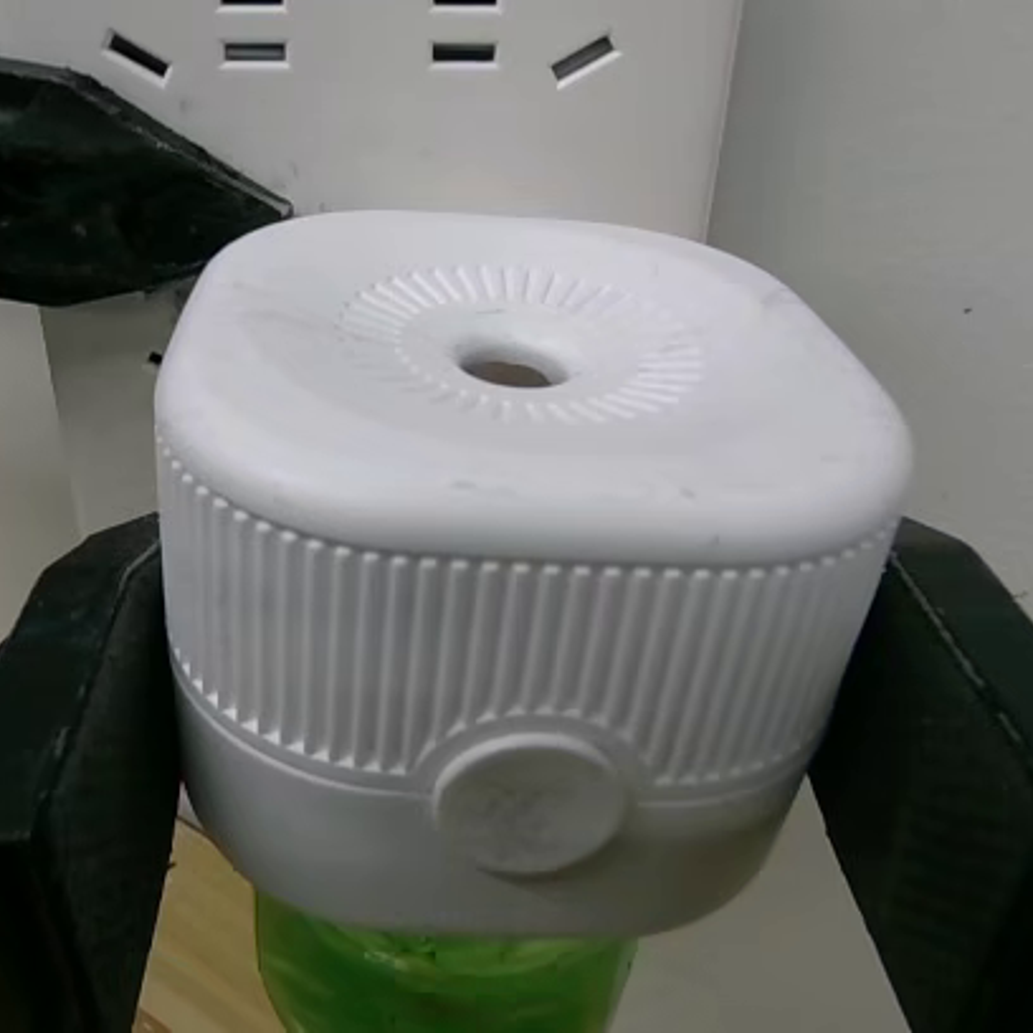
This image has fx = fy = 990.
The mosquito repellent heater width? No need to be exact. Reply in plain English. The true width of the mosquito repellent heater is 51 mm.
Which is at less depth: the mosquito repellent heater or the green liquid bottle? Reply in plain English. The mosquito repellent heater and the green liquid bottle differ in depth, and the closer of them is the mosquito repellent heater.
Work out how far the mosquito repellent heater is from the green liquid bottle. No need to be exact. Reply in plain English. Straight-line distance, the mosquito repellent heater to the green liquid bottle: 46 mm.
